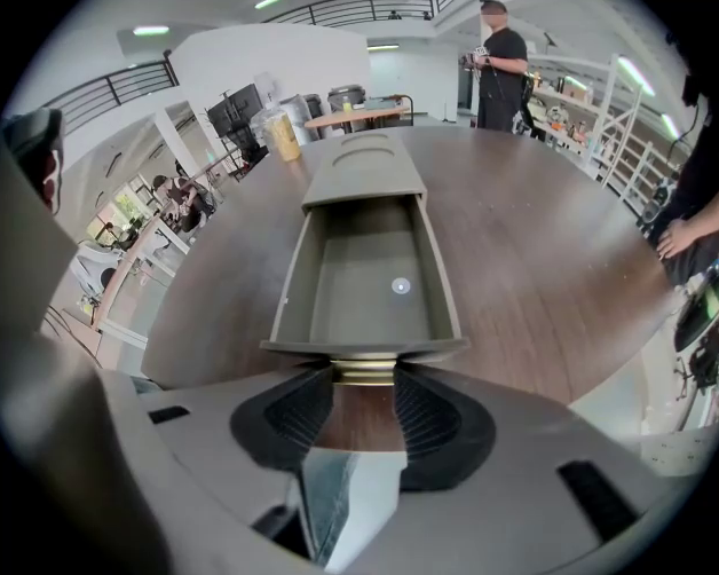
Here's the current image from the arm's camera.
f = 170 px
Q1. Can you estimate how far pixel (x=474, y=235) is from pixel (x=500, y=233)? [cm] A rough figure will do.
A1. 3

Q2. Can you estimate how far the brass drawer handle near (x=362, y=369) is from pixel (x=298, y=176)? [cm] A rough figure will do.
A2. 44

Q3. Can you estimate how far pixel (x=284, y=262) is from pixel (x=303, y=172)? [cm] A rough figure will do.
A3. 30

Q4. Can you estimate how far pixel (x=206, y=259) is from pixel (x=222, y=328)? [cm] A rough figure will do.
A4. 21

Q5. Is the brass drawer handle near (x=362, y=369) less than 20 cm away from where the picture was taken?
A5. yes

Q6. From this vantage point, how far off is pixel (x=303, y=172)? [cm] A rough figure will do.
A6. 37

